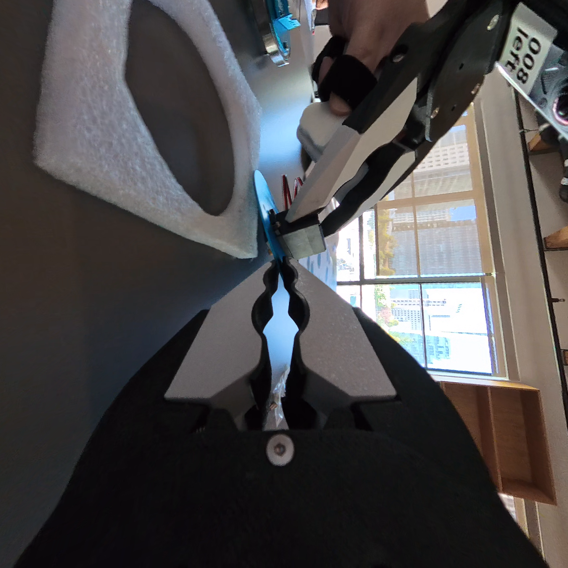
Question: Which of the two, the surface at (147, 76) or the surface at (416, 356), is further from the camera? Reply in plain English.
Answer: It would be the surface at (416, 356).

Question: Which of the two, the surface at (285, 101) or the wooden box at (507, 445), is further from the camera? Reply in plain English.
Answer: It would be the wooden box at (507, 445).

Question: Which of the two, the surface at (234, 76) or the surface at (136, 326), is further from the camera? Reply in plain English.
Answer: It would be the surface at (234, 76).

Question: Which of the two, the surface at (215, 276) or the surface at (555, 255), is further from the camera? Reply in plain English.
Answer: It would be the surface at (555, 255).

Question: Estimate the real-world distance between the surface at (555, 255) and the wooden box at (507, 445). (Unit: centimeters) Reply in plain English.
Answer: Best guess: 212.4 cm.

